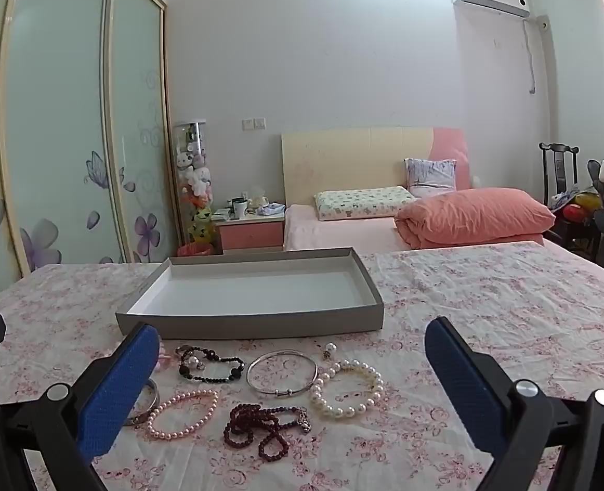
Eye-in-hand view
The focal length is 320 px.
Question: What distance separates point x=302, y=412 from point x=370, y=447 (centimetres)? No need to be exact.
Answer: 7 centimetres.

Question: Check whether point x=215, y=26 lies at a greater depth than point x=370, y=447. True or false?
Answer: True.

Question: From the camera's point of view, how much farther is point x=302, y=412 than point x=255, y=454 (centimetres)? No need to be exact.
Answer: 4 centimetres.

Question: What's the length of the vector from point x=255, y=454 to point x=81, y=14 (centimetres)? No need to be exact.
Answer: 188 centimetres.

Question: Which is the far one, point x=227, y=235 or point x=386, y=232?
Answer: Point x=227, y=235.

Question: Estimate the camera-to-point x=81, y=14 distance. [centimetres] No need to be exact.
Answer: 101 centimetres.

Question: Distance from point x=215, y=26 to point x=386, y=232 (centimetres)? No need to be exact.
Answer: 202 centimetres.

